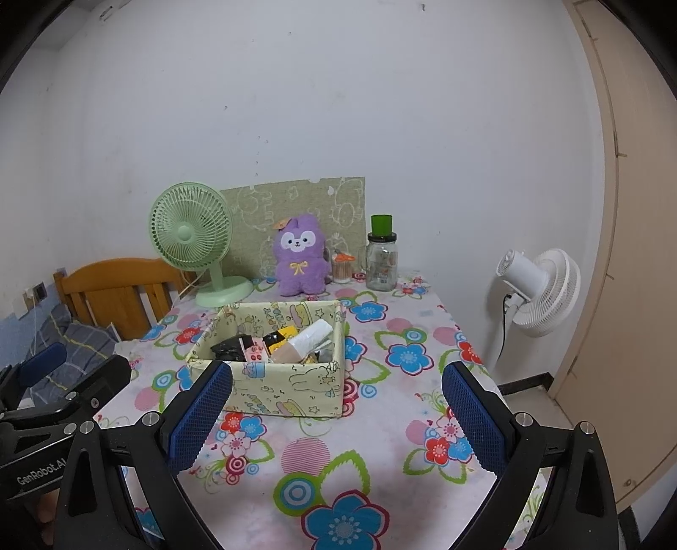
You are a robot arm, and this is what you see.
closer one? the box located at (264, 388) / the purple plush toy located at (301, 270)
1: the purple plush toy 2: the box

2

how wide the purple plush toy located at (301, 270) is?
1: 0.25 m 2: 0.12 m

2

Tell me how far into the scene the green fan located at (189, 224) sits, measured from the camera.
1: 0.49 m 2: 0.32 m 3: 0.21 m

1

